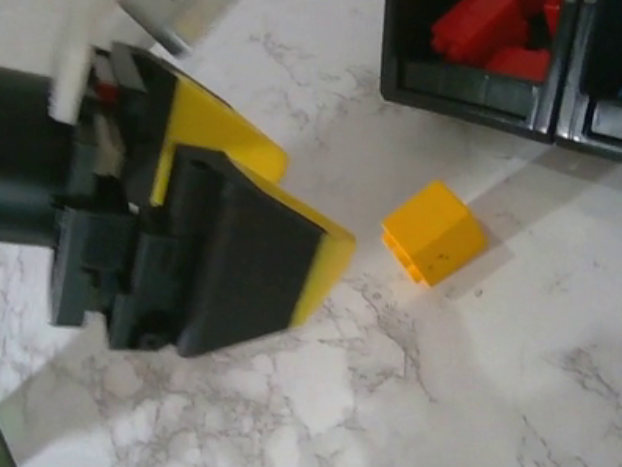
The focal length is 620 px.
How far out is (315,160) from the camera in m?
0.434

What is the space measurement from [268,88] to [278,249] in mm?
355

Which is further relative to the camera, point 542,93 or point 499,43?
point 499,43

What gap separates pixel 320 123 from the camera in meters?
0.454

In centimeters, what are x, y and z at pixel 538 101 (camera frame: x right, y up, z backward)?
(11.2, 6.5, -31.0)

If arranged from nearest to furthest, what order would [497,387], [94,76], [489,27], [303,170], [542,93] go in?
[94,76], [497,387], [542,93], [489,27], [303,170]

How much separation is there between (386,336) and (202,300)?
6.59 inches

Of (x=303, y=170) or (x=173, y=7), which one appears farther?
(x=303, y=170)

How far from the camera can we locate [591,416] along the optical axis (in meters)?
0.255

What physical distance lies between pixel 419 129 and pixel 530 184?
3.55 inches

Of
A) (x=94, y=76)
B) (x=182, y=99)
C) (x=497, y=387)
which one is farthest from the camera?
(x=497, y=387)

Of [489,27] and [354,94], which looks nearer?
[489,27]

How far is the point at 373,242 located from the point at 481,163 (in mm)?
77

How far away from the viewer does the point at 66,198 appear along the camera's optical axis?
0.566 feet

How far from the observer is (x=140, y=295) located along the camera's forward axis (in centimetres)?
17.7

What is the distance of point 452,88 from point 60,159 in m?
0.238

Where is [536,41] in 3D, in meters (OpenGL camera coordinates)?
(0.135, 0.115, -0.376)

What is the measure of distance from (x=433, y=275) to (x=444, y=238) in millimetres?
23

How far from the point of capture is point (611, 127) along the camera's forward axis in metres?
0.286

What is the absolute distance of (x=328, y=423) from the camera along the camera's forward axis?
0.313m

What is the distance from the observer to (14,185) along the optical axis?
0.181m

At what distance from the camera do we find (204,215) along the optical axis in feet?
0.569

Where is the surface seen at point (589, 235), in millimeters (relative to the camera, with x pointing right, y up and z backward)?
(136, -1, -301)
